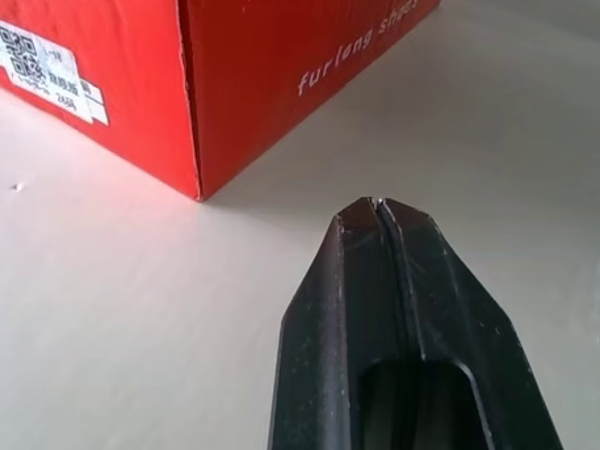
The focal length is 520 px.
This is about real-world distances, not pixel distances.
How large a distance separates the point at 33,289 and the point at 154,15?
0.264ft

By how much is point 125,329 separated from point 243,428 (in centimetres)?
4.1

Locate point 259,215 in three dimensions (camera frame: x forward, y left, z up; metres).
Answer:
(0.165, 0.013, 0.003)

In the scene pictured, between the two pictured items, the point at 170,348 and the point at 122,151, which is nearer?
the point at 170,348

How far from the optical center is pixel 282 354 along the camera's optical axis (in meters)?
0.067

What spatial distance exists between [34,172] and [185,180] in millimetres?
54

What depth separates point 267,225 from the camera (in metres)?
0.162

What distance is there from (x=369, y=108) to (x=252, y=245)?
82 mm

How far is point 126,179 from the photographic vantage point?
17.4cm

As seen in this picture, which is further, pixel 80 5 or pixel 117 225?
pixel 117 225

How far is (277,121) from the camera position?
0.180 m

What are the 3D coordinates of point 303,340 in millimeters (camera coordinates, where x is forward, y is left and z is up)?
(67, -1, -15)

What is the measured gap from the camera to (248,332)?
13.9cm

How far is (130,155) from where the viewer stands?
174mm

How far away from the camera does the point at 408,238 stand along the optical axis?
7.6cm

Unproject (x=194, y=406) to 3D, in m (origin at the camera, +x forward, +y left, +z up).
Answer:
(0.126, 0.025, -0.043)

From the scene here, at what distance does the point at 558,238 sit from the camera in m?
0.164

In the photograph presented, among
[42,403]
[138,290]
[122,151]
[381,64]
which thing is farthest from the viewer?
[381,64]

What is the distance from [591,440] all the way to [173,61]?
13.9cm

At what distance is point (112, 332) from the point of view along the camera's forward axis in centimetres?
13.8

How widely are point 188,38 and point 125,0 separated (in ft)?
0.064

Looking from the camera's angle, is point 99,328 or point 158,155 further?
point 158,155

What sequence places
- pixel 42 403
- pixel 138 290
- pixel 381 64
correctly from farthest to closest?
pixel 381 64, pixel 138 290, pixel 42 403
